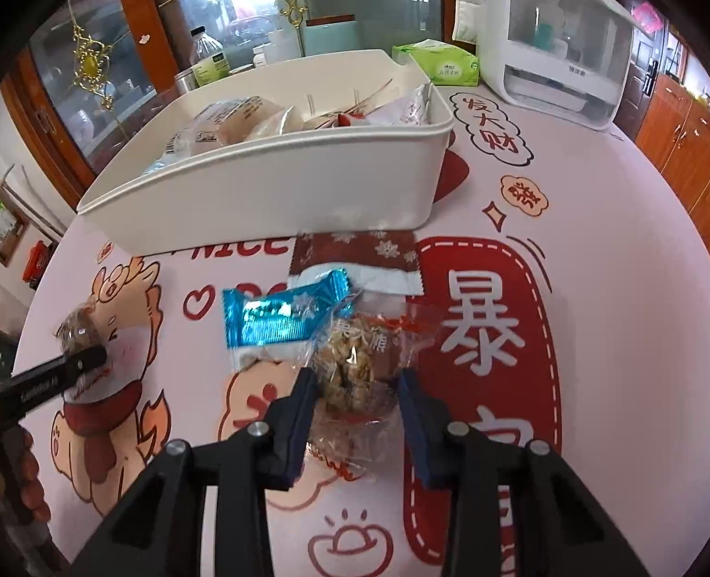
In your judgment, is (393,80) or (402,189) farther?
(393,80)

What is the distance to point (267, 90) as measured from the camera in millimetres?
286

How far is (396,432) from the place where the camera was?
13.0cm

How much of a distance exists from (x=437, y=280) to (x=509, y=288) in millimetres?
50

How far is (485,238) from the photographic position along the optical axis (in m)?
0.188

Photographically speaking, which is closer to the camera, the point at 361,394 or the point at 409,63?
the point at 361,394

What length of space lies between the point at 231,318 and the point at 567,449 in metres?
0.217

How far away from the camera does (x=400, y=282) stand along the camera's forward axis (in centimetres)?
17.1

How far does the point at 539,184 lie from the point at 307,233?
0.224m

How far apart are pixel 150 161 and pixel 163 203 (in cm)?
16.3

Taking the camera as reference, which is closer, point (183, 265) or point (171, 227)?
point (171, 227)

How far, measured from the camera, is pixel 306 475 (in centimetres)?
12.2

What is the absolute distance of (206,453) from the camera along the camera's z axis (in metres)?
0.065

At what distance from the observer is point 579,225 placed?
0.189 metres

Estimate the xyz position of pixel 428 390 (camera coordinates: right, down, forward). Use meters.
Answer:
(0.040, 0.054, 0.139)

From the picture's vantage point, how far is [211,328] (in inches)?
6.81

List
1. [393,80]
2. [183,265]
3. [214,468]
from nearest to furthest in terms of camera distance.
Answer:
1. [214,468]
2. [183,265]
3. [393,80]

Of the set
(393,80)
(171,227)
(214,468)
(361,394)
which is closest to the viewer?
(214,468)

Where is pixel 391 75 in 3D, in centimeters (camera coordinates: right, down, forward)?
(4.3, -26.2, 26.9)

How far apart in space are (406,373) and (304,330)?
0.204 ft

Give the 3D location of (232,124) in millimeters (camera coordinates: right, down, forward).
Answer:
(-116, -158, 216)

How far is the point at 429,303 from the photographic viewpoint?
166 millimetres

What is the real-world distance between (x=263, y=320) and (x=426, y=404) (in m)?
0.102
